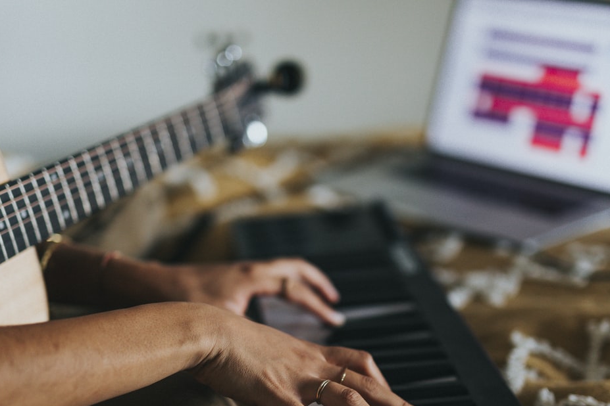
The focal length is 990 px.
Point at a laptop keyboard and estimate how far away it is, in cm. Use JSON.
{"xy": [486, 187], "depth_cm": 122.5}
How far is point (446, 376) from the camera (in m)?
0.768
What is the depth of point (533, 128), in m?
1.187
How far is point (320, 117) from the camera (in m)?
1.555
